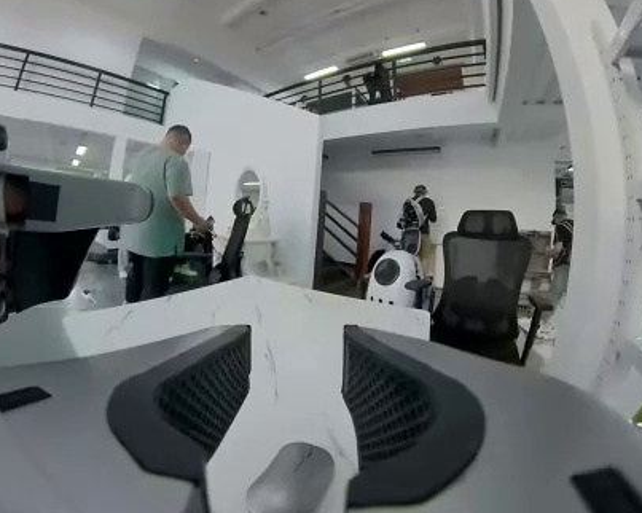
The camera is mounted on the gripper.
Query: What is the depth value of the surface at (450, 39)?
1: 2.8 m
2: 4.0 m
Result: 2
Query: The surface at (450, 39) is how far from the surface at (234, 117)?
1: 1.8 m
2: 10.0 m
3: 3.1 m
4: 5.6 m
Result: 4
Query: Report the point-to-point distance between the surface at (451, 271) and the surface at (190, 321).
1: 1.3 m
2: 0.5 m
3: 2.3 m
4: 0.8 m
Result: 1
